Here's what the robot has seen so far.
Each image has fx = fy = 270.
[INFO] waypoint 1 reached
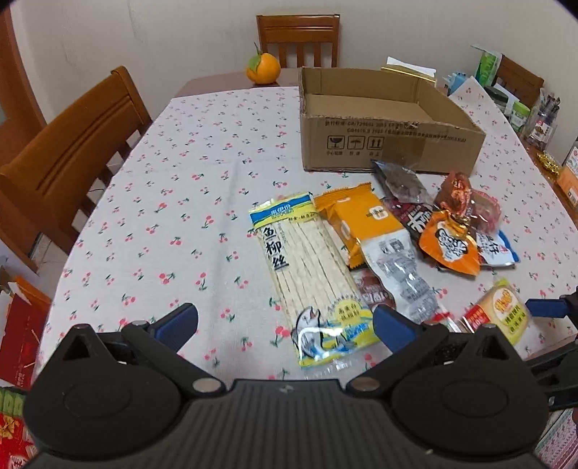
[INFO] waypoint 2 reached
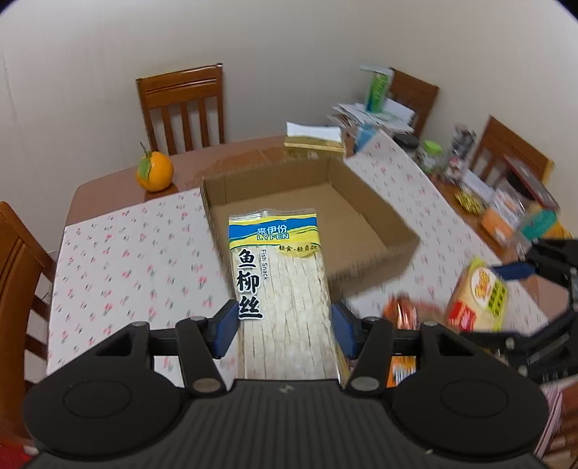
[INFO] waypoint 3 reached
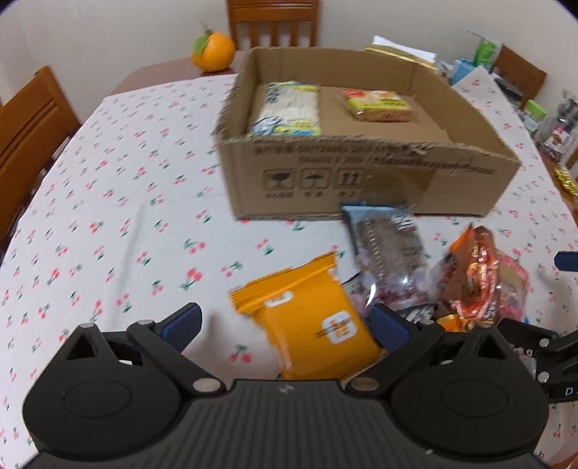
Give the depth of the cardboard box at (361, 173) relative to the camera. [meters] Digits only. 0.175
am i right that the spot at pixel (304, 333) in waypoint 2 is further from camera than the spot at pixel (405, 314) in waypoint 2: no
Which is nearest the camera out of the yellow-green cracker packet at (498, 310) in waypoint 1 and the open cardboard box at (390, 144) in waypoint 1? yellow-green cracker packet
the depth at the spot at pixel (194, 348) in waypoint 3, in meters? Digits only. 0.158
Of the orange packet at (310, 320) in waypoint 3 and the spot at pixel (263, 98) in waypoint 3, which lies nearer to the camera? orange packet at (310, 320) in waypoint 3
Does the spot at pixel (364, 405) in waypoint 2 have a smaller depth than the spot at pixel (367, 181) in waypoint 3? yes
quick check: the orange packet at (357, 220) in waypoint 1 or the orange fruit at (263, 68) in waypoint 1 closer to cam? orange packet
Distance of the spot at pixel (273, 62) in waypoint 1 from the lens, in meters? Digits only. 0.514
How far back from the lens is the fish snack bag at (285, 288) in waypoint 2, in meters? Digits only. 0.155
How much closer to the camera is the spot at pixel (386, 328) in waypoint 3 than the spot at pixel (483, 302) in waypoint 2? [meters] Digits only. 0.055
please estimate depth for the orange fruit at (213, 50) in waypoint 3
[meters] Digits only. 0.366
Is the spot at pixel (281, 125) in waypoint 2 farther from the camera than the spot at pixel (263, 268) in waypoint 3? yes
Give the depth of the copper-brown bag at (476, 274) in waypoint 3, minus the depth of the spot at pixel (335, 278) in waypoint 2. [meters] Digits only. -0.134
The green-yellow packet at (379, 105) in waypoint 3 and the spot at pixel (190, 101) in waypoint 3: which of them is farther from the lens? spot at pixel (190, 101) in waypoint 3
